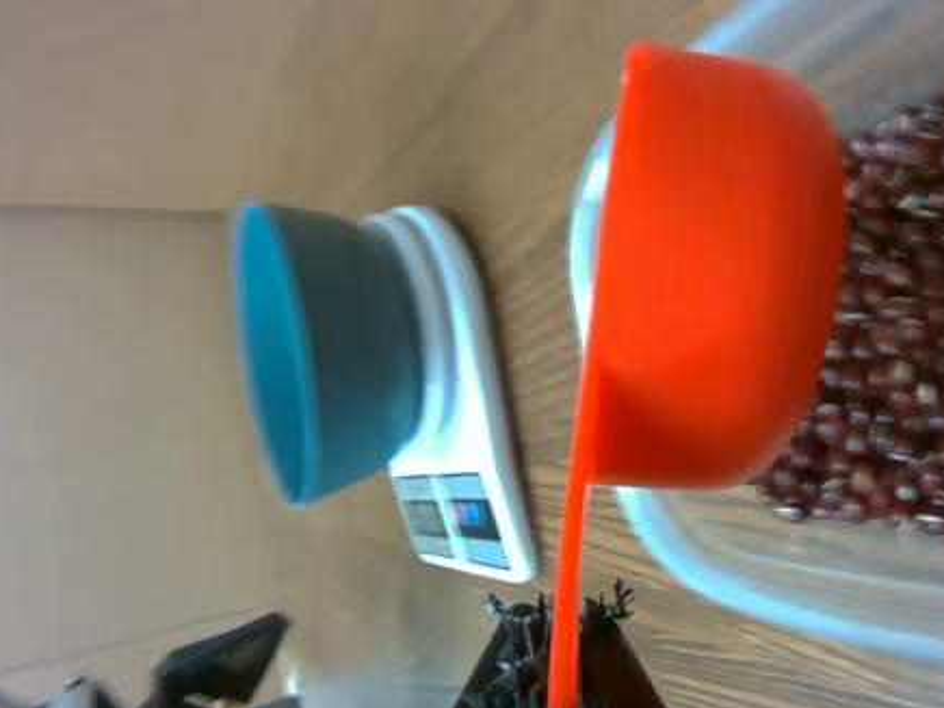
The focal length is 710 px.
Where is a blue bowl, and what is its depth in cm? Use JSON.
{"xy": [319, 289], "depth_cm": 32.1}
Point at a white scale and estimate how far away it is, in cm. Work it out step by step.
Position in the image: (455, 475)
Endpoints: (405, 206), (473, 572)
Span in the image = √((473 - 405)² + (572 - 206)²) = 372 px
Actual span ≈ 21.4 cm
Depth = focal length · actual span / span in the image = 710 · 21.4 / 372 = 40.8 cm
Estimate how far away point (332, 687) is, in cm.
86.6
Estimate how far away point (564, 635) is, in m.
0.073
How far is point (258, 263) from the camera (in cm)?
42.2
